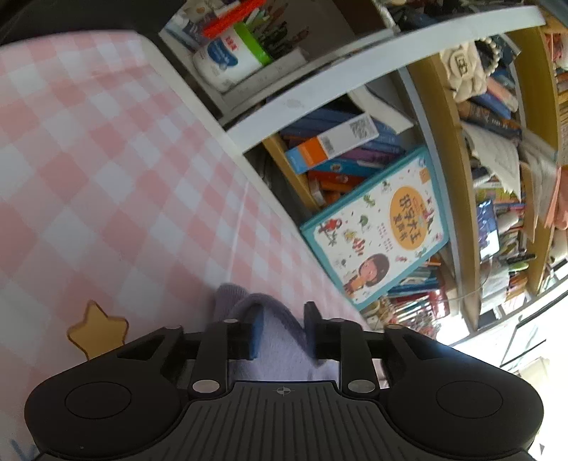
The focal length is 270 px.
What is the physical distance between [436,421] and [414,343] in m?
0.040

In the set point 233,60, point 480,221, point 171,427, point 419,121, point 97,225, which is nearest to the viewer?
point 171,427

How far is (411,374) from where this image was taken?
61 mm

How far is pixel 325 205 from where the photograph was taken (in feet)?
1.510

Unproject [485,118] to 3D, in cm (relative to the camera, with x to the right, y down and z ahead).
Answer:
(39.3, -24.7, 36.7)

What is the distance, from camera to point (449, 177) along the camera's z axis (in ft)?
1.583

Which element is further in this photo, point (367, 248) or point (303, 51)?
point (367, 248)

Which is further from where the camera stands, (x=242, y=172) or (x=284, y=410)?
(x=242, y=172)

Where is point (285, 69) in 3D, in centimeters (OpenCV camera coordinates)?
(0.1, -26.8, 34.3)

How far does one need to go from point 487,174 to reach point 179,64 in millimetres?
616

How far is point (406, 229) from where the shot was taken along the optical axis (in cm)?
48.8

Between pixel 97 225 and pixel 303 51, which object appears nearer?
pixel 97 225

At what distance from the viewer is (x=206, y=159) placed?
0.864ft

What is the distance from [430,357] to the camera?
0.071 m

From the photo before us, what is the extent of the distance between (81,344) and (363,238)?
0.451 m

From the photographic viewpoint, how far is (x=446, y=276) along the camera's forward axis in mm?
741

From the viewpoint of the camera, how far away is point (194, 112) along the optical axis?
280 millimetres

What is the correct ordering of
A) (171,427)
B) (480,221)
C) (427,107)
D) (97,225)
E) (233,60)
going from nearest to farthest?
(171,427), (97,225), (233,60), (427,107), (480,221)

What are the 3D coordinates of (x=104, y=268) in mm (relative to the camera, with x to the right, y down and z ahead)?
(-95, 13, 116)

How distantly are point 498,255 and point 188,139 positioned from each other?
0.757m

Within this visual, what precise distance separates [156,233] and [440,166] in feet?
1.862

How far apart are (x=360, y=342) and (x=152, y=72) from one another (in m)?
0.316

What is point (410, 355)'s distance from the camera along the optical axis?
71mm
